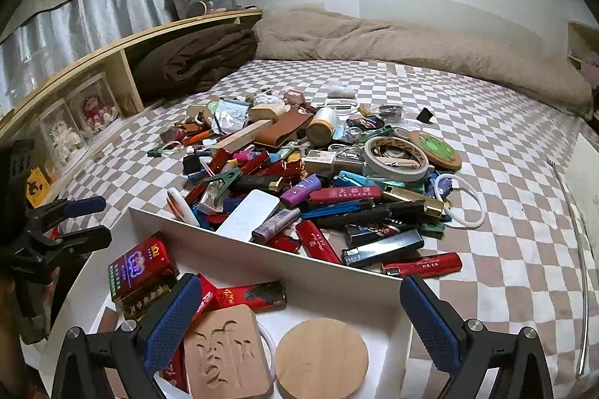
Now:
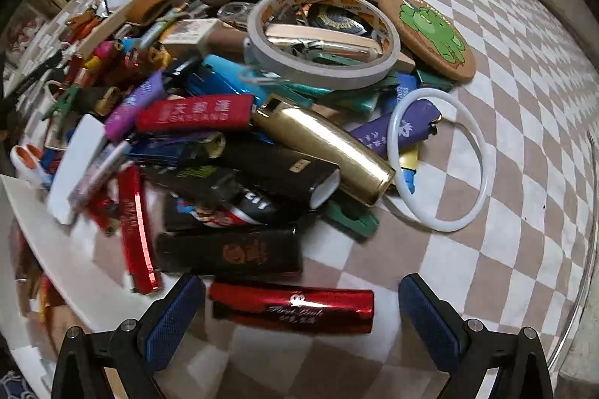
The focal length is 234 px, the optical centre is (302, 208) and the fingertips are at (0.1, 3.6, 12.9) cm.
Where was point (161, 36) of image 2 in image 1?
[287, 157]
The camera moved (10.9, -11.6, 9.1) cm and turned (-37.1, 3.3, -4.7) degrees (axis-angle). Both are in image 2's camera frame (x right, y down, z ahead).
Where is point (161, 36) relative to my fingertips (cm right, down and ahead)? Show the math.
Match in image 1: (287, 157)
Lens distortion: too large to triangulate
Depth by eye ≈ 14.4 cm
Right of the camera ≈ -13.4 cm
Down from the camera ≈ -16.3 cm
From the fingertips = (right, down, depth) - fingertips = (-13.4, -16.3, 14.4) - (0.1, 3.6, 12.9) = (-13.5, -19.9, 1.5) cm
Between the fingers? no
